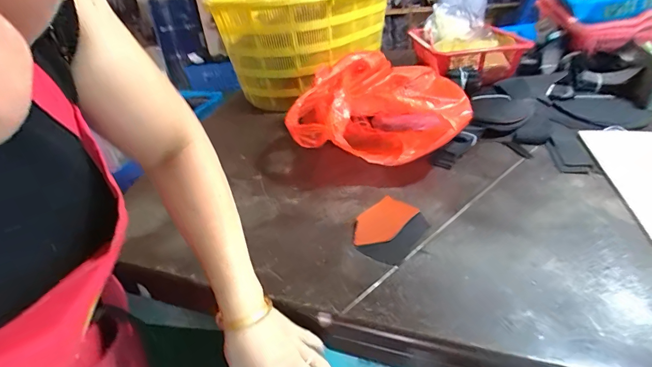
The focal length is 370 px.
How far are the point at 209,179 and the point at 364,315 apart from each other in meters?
0.260

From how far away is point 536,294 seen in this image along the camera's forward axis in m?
0.480

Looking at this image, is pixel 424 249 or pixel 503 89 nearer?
pixel 424 249

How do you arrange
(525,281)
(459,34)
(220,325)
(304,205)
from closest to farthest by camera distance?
1. (220,325)
2. (525,281)
3. (304,205)
4. (459,34)

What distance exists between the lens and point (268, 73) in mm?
1087

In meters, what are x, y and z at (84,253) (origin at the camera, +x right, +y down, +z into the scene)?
(-0.162, 0.047, 0.247)

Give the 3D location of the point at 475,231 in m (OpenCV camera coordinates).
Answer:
(0.245, 0.078, 0.602)

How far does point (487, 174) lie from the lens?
0.739 meters

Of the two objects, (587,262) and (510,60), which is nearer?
(587,262)

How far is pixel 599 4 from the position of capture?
1128 mm

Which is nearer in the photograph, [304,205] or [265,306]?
[265,306]

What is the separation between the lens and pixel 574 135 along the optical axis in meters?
0.850

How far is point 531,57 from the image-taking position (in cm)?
129.0

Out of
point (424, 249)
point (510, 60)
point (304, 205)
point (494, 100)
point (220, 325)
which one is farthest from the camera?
point (510, 60)

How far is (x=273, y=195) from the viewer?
73.1 centimetres

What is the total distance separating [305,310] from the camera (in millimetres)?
495

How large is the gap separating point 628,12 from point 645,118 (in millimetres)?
633

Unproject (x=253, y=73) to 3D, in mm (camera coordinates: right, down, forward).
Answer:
(-222, -332, 1115)

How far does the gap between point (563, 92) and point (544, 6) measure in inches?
30.56

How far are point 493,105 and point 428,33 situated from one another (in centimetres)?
56.8

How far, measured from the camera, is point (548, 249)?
0.546m

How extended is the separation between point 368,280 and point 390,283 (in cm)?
3.1

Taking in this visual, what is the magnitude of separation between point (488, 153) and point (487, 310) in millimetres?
458
